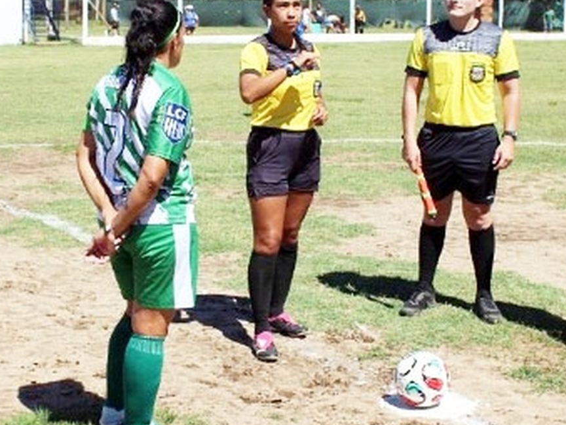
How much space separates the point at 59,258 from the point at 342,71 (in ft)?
75.2

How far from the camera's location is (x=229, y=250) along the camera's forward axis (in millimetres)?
9970

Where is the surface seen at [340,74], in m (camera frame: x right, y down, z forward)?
(1.43, -3.40, 30.60)

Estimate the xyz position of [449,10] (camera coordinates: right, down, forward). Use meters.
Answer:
(1.01, -1.23, 7.54)

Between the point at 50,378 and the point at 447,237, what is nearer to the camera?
the point at 50,378

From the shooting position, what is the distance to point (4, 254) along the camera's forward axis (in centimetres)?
973

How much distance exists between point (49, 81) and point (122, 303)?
19998mm

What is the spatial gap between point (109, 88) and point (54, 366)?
2.26 m

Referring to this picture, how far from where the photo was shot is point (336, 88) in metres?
26.0

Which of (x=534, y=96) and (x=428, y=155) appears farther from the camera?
(x=534, y=96)

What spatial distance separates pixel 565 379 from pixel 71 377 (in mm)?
2679

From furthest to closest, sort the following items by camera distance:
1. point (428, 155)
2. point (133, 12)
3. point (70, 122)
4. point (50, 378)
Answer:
point (70, 122) > point (428, 155) > point (50, 378) > point (133, 12)

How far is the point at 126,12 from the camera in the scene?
5476 centimetres

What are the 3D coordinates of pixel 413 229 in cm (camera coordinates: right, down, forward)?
(116, 15, 1098)

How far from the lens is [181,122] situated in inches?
198

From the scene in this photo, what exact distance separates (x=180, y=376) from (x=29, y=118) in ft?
44.4

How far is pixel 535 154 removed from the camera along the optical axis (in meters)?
15.6

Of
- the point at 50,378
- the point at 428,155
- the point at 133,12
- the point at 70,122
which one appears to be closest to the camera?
the point at 133,12

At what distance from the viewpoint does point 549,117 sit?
2024 centimetres

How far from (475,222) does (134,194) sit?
11.6ft

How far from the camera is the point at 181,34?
523cm

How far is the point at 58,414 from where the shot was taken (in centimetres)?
605

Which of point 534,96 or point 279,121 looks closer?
point 279,121
